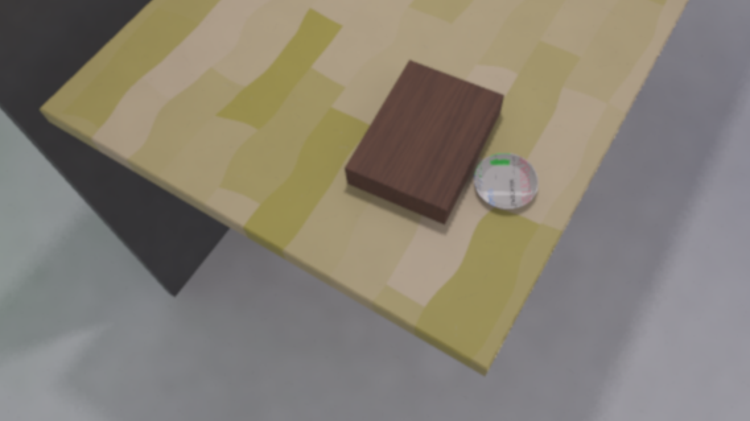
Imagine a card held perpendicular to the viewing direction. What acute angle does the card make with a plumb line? 63 degrees
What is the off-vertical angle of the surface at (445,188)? 90 degrees
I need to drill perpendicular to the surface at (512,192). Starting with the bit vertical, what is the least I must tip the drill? 0 degrees
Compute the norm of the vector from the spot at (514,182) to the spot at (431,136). 10.8 cm
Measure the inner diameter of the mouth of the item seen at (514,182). 6.9 cm
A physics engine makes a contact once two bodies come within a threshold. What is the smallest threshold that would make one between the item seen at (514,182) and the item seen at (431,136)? 0.5 cm
